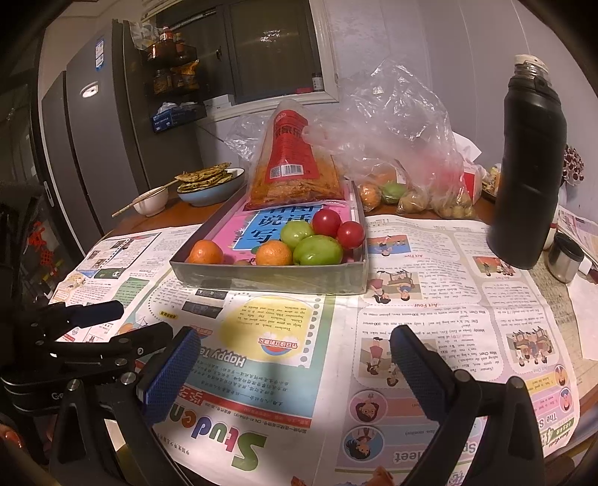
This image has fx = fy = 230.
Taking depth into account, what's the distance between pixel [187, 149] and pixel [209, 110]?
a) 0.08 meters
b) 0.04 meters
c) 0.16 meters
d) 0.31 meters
d
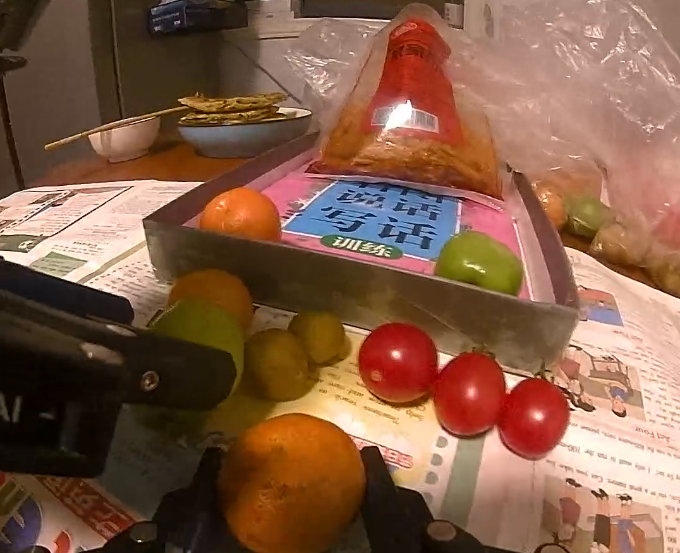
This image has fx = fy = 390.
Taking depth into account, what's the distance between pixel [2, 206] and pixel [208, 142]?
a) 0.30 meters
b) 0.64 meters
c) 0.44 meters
a
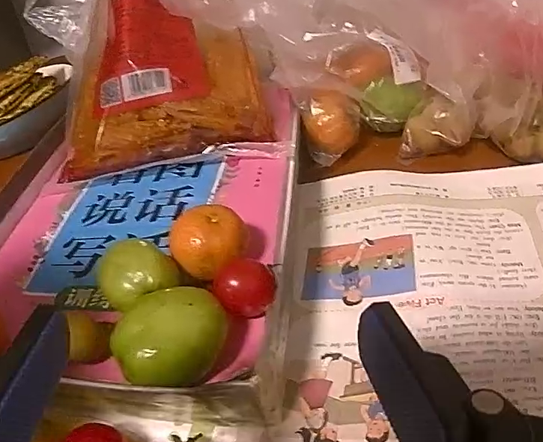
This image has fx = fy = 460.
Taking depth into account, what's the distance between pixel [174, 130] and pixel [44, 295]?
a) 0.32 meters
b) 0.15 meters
b
